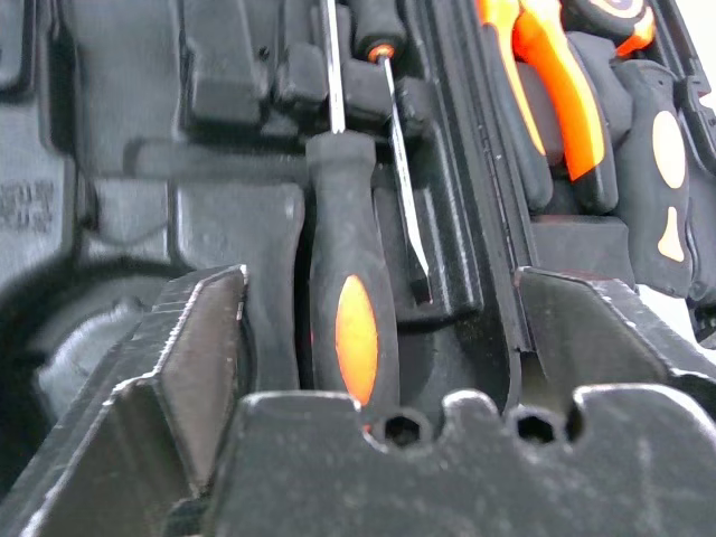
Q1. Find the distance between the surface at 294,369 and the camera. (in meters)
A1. 0.112 m

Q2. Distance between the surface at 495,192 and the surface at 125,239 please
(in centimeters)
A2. 11.3 cm

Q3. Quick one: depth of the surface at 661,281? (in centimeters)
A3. 16.6 cm

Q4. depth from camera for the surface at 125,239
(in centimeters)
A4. 11.1 cm

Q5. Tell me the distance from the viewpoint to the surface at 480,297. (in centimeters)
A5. 13.8 cm

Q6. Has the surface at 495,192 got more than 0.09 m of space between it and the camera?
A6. Yes

